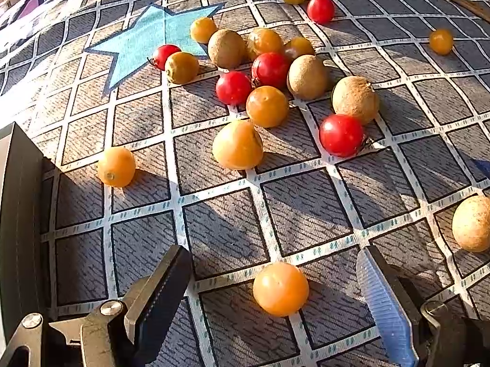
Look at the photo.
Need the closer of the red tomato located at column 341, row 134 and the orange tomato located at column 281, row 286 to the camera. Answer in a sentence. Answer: In the comparison between the red tomato located at column 341, row 134 and the orange tomato located at column 281, row 286, the closer to the camera is the orange tomato.
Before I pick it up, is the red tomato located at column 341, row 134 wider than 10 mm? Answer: Yes
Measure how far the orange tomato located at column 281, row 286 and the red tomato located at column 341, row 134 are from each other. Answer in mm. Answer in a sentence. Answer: The distance of the orange tomato located at column 281, row 286 from the red tomato located at column 341, row 134 is about 76 mm.
